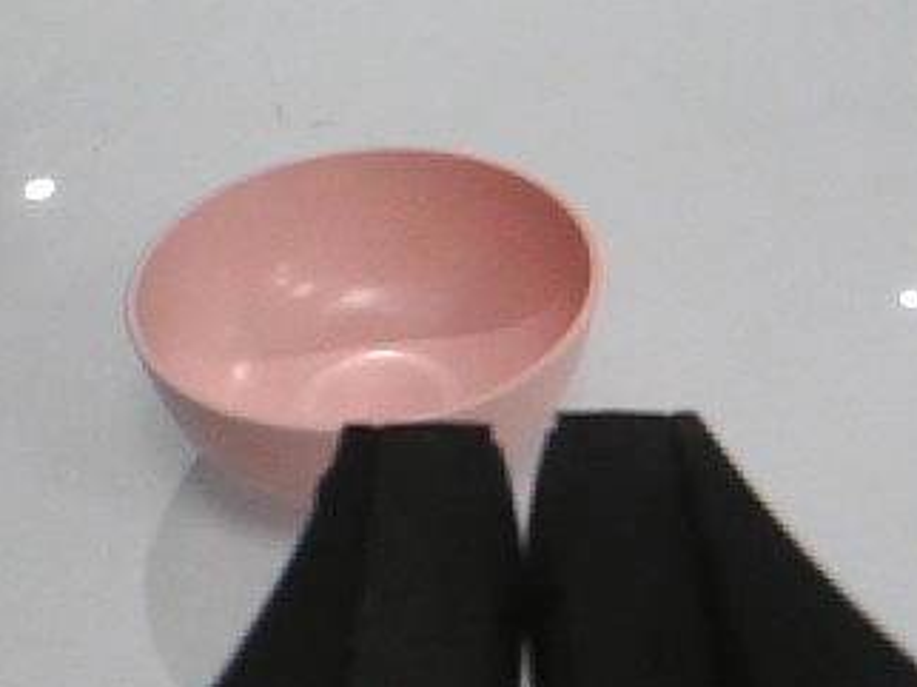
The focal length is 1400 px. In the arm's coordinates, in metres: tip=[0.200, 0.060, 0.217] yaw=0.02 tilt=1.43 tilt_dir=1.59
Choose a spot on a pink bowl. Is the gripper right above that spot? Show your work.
Pink bowl: at (363, 286)
Spot straight below the gripper: (525, 526)
Offset right in the picture ≈ -0.057 m
Offset up in the picture ≈ 0.290 m
Picture right, in the arm's axes = (cos(yaw), sin(yaw)) = (cos(0.02), sin(0.02)) = (1.000, 0.020)
Picture up, in the arm's axes = (-sin(yaw), cos(yaw)) = (-0.020, 1.000)
Move = offset right × picture right + offset up × picture up = -0.057 × (1.000, 0.020) + 0.290 × (-0.020, 1.000) = (-0.063, 0.289) m
Goal = tip + move = (0.200, 0.060) + (-0.063, 0.289) = (0.137, 0.349) m
Length of the move = √((-0.063)² + 0.289²) = 0.296 m
Lined up (within 0.02 m)? 0.296 ≥ 0.02, so no
